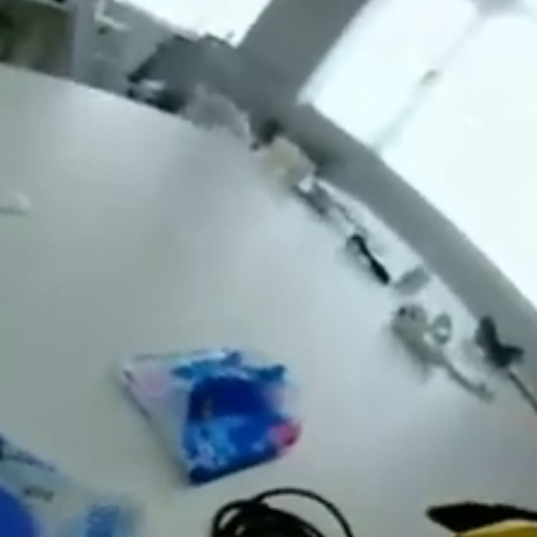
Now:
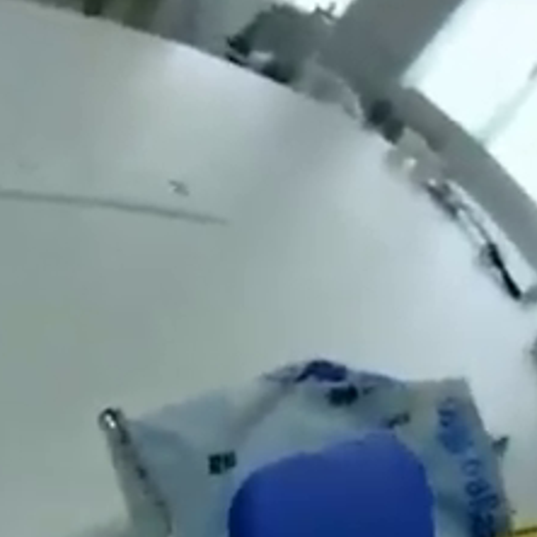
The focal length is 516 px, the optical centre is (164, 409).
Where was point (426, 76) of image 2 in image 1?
[320, 92]
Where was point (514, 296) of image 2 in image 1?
[382, 281]
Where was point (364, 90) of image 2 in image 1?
[255, 111]
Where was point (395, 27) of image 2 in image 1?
[291, 49]
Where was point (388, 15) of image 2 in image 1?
[284, 38]
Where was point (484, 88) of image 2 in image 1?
[378, 99]
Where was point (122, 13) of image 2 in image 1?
[30, 52]
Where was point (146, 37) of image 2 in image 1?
[14, 71]
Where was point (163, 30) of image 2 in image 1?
[68, 67]
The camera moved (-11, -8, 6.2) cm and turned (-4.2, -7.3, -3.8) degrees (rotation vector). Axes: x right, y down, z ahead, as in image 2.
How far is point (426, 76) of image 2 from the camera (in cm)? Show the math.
Match in image 1: (320, 92)
Lens distortion: too large to triangulate
Depth by eye ~ 194.9 cm
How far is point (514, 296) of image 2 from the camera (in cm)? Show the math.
Match in image 1: (382, 281)
Lens distortion: too large to triangulate
Depth by eye ~ 87.0 cm
